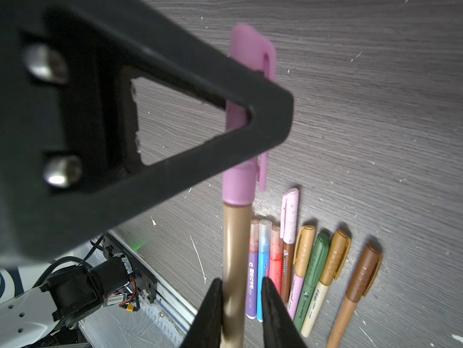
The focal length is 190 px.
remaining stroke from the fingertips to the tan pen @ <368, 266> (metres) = 0.06
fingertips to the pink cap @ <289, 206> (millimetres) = 125
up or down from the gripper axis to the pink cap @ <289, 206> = down
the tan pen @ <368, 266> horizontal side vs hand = right
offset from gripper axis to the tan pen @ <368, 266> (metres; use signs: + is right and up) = 0.12, -0.06
